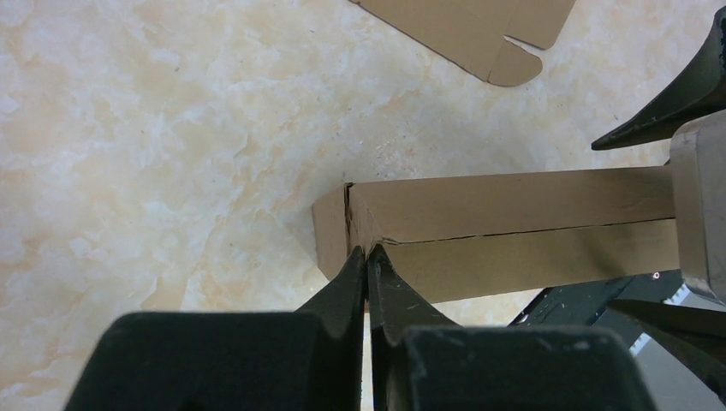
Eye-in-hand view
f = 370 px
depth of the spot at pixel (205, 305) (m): 0.324
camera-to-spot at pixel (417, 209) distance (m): 0.177
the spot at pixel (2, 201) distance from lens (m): 0.295
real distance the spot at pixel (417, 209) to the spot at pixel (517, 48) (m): 0.324
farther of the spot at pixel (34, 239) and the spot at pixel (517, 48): spot at pixel (517, 48)
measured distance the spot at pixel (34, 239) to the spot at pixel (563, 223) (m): 0.385
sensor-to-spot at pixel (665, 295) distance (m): 0.427
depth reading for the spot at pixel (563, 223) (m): 0.168
